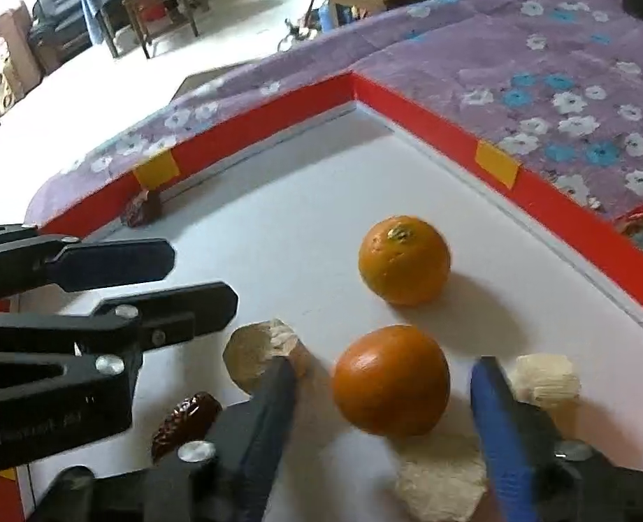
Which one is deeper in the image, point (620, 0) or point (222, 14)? point (222, 14)
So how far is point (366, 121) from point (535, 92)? 11.7 centimeters
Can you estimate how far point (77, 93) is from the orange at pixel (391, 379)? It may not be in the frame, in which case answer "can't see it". 334.5 centimeters
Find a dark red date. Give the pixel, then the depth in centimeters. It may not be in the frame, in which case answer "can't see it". (142, 210), 22.4 centimeters
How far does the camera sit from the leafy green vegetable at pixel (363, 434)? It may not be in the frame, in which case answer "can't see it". can't see it
